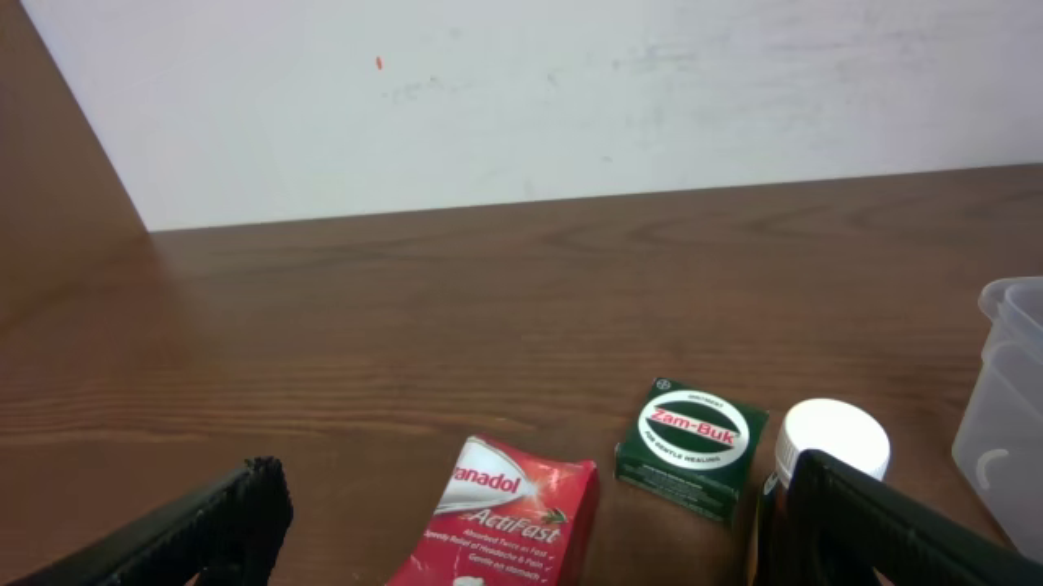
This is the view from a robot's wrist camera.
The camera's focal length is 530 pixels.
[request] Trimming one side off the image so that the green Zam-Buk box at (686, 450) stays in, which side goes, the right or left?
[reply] left
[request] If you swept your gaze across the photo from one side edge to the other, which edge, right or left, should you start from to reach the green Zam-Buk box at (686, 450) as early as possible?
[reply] right
